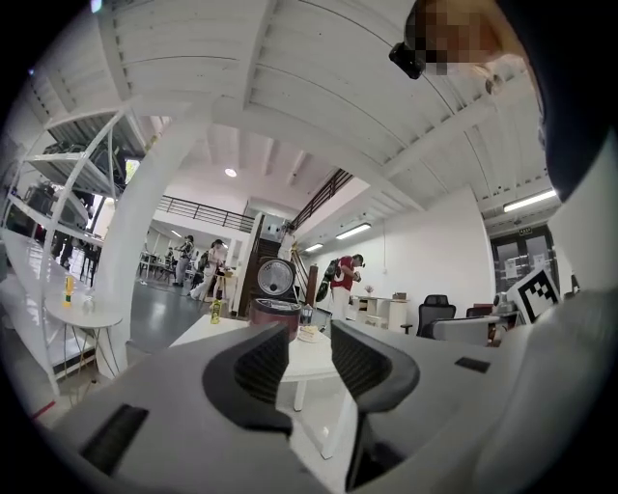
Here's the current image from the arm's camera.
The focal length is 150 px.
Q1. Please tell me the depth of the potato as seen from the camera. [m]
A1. I'd need a view that shows the potato, and this one doesn't.

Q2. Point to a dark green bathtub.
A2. No dark green bathtub in view, so I can't say.

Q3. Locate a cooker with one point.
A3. <274, 312>

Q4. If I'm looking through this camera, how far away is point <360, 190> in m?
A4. 2.22 m

